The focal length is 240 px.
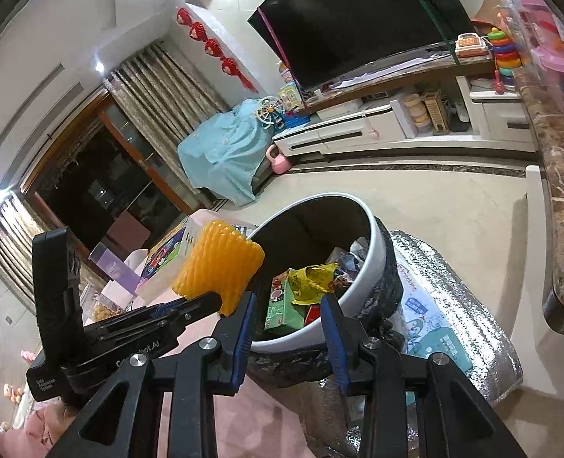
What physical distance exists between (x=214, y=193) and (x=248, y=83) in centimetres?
132.5

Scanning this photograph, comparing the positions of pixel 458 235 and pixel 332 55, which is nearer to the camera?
pixel 458 235

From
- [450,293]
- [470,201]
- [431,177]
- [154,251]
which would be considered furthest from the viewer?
[431,177]

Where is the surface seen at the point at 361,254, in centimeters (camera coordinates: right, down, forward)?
(9.1, 2.9, 26.1)

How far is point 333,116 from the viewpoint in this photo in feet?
4.343

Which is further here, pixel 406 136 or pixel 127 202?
pixel 127 202

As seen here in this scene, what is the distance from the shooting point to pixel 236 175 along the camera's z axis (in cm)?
190.3

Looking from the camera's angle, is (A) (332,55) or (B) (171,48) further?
(B) (171,48)

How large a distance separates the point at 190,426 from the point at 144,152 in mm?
3073

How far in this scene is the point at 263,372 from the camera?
17.8cm

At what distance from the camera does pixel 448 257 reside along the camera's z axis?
623mm

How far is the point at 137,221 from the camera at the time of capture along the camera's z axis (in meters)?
3.474

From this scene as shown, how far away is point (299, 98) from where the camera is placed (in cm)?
155.2

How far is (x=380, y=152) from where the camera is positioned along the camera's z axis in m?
1.239

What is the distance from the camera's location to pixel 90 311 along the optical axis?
513 millimetres

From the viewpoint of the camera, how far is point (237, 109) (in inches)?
84.48

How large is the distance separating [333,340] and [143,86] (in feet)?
10.137

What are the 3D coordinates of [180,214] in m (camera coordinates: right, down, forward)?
(-1.594, -0.233, 3.514)

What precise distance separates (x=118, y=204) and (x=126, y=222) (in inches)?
16.03

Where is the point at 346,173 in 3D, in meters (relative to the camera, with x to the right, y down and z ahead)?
(0.394, -0.343, 1.406)

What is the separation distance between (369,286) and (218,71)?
109.82 inches

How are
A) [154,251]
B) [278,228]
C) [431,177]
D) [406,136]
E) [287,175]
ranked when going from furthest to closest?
[287,175]
[406,136]
[431,177]
[154,251]
[278,228]

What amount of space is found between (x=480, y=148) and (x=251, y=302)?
3.706 ft
